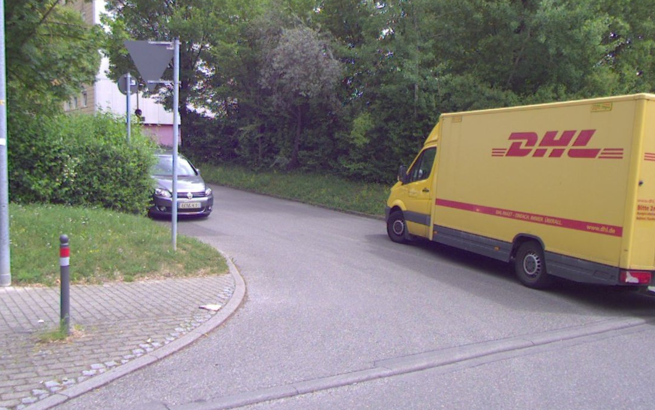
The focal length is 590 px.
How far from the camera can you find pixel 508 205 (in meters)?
9.91

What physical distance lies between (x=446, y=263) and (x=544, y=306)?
291 cm

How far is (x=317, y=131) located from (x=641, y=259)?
1505 centimetres

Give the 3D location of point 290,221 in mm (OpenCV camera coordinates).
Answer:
(-920, 390, 14435)

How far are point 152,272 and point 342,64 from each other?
12927 millimetres

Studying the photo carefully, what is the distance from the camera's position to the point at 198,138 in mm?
27833

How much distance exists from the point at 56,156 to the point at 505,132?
25.9 ft

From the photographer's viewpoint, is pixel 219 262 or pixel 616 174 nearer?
pixel 616 174

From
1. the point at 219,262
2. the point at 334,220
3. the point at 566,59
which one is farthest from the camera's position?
the point at 566,59

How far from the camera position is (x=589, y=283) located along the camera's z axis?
9.86 m

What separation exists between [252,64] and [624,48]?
12617mm

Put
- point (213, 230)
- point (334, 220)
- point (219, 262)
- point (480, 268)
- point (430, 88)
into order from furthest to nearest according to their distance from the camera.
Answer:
1. point (430, 88)
2. point (334, 220)
3. point (213, 230)
4. point (480, 268)
5. point (219, 262)

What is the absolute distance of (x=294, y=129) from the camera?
895 inches

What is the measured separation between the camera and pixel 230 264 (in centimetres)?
877

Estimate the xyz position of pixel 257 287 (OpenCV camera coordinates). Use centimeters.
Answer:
(-92, 102, 766)

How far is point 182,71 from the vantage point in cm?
2629

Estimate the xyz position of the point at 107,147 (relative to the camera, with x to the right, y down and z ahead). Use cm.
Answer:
(-430, -108, 1106)

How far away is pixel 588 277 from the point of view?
8344mm

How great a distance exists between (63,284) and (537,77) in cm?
1531

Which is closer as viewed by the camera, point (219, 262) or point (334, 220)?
point (219, 262)

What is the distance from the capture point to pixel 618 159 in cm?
797

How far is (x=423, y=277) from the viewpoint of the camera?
30.7 ft

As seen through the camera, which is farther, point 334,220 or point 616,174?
point 334,220
